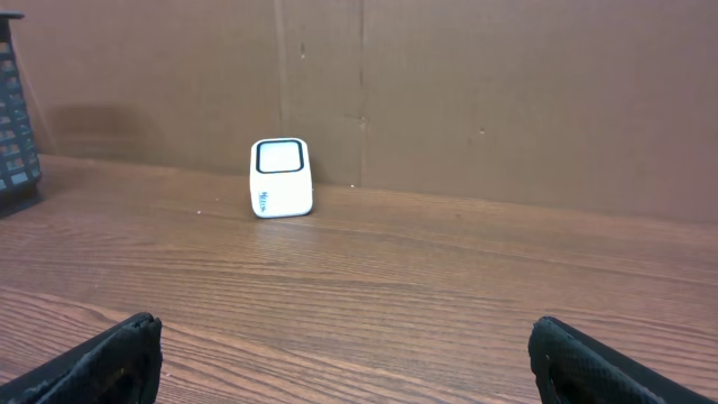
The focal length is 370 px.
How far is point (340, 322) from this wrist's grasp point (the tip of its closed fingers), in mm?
276

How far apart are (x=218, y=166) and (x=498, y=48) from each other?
547 millimetres

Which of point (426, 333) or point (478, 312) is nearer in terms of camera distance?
point (426, 333)

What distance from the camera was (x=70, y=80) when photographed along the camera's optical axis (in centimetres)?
74.5

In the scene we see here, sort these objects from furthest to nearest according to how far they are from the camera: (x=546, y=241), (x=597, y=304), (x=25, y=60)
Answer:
(x=25, y=60) → (x=546, y=241) → (x=597, y=304)

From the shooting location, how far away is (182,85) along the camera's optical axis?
67.7 centimetres

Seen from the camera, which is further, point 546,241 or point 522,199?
point 522,199

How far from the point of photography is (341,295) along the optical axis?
39.2cm

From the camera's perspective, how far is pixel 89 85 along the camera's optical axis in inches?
29.07

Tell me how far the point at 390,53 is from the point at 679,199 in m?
0.47

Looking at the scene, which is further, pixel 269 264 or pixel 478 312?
pixel 269 264

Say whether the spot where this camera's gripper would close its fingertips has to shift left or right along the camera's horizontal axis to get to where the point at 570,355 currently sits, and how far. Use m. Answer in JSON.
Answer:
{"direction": "right", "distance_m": 0.047}

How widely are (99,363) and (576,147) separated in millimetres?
608

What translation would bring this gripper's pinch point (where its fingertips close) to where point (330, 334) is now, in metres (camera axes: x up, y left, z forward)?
(-0.092, 0.024, 0.247)

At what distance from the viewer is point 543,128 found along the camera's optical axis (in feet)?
1.76

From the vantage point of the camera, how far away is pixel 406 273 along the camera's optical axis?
0.43 meters

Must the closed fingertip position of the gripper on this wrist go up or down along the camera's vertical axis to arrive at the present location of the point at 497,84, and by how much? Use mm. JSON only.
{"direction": "up", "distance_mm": 204}

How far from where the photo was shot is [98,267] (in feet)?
1.43

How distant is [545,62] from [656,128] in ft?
0.58

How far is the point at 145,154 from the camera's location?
773mm

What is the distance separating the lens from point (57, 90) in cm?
76.6

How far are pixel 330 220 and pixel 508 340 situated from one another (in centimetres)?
29.5

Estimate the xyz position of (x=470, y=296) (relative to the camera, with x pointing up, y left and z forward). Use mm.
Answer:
(-103, -123, 390)

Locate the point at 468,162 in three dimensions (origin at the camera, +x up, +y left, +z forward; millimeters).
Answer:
(62, -182, 589)

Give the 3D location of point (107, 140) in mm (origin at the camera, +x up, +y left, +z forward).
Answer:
(130, 541, 786)

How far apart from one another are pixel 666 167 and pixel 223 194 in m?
0.68

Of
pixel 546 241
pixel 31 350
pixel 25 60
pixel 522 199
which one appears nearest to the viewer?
pixel 31 350
